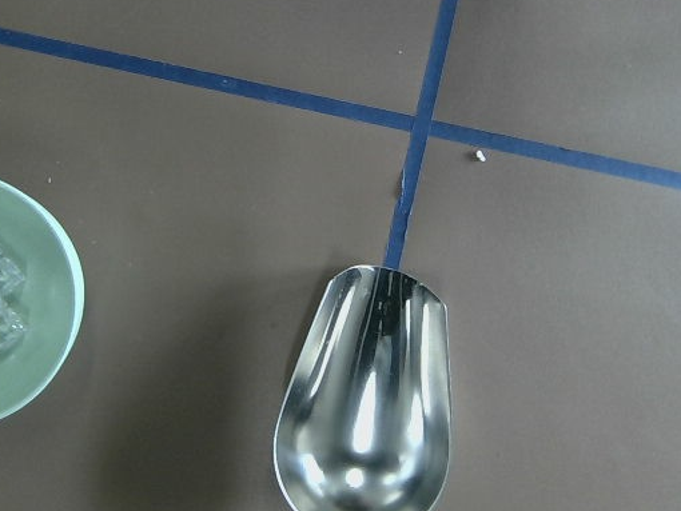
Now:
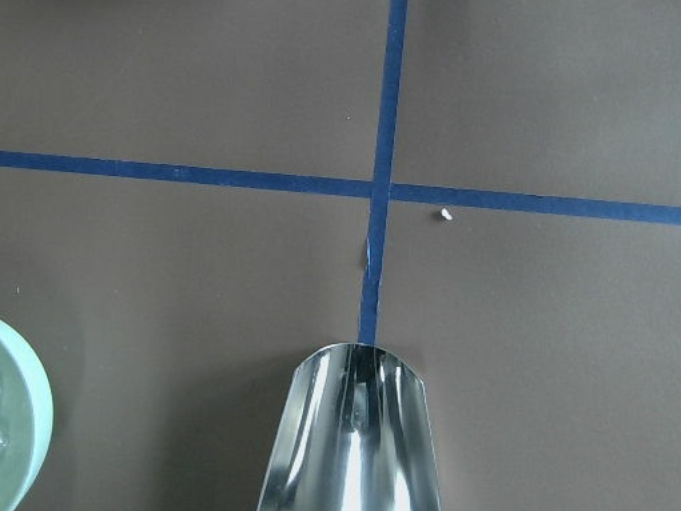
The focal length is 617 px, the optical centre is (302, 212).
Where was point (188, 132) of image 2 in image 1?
[241, 45]
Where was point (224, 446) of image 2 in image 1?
[244, 351]
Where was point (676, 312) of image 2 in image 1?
[671, 269]
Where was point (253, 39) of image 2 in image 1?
out of view
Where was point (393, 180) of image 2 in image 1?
[434, 118]
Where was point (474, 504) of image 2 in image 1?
[471, 423]
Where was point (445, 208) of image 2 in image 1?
[480, 150]
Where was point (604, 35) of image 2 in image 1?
[645, 7]
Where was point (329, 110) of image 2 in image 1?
[382, 41]
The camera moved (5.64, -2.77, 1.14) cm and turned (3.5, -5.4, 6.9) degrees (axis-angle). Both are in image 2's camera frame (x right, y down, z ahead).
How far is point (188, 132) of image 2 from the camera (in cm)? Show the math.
In image 1: (241, 45)
Lens distortion: small
Corrected for the turn = (241, 45) rotated by (-3.5, 5.4, -6.9) degrees = (283, 91)
Shift in x = 283 - 188 = 95 px
Pixels from centre = 283 - 302 = -19 px
Depth = (focal length * move right - pixels from centre * move ahead) / shift = (617 * 5.64 - (-19) * 1.14) / 95 = (3479.88 - (-21.66)) / 95 = 3501.54 / 95 = 36.9 cm
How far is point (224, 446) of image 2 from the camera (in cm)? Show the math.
In image 1: (244, 351)
Lens distortion: small
Corrected for the turn = (244, 351) rotated by (-3.5, 5.4, -6.9) degrees = (321, 393)
Shift in x = 321 - 224 = 97 px
Pixels from centre = 321 - 302 = 19 px
Depth = (focal length * move right - pixels from centre * move ahead) / shift = (617 * 5.64 - 19 * 1.14) / 97 = (3479.88 - 21.66) / 97 = 3458.22 / 97 = 35.7 cm
